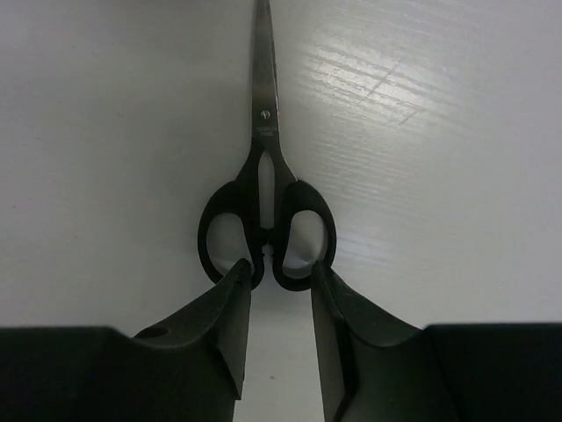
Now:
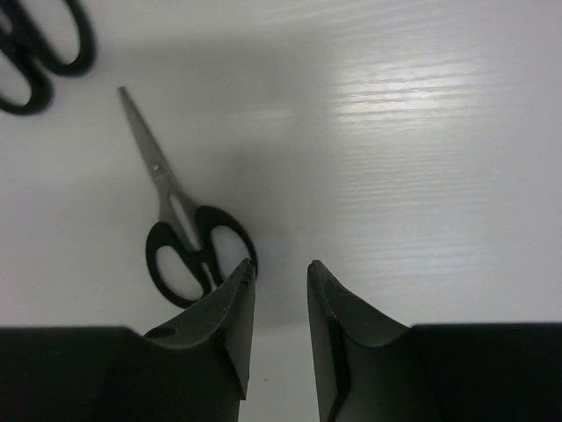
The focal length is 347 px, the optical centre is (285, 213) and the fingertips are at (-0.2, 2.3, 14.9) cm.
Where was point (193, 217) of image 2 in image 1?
[282, 192]
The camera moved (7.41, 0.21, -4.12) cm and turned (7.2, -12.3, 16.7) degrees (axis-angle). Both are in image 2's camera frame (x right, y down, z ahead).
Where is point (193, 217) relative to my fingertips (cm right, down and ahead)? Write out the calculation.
Same point in image 1: (282, 192)
Lens distortion: small
Corrected for the turn = (282, 192) rotated by (-7.2, 12.3, -16.7) degrees = (357, 226)
Parallax in x = 357 - 193 = 164 px
Pixels from centre = 357 - 285 = 72 px
Depth = (focal length × move right - pixels from centre × move ahead) / parallax = (347 × 7.41 - 72 × (-4.12)) / 164 = (2571.27 - (-296.64)) / 164 = 2867.91 / 164 = 17.5 cm
Right of the camera = (x - centre x) × depth / focal length = (193 - 285) × 17.5 / 347 = -4.6 cm
Down from the camera = (y - centre y) × depth / focal length = (217 - 213) × 17.5 / 347 = 0.2 cm
From the fingertips = (right, down, depth) - fingertips = (-4.6, 0.2, 17.5) - (-0.2, 2.3, 14.9) = (-4.4, -2.1, 2.6) cm
Between the fingers? no
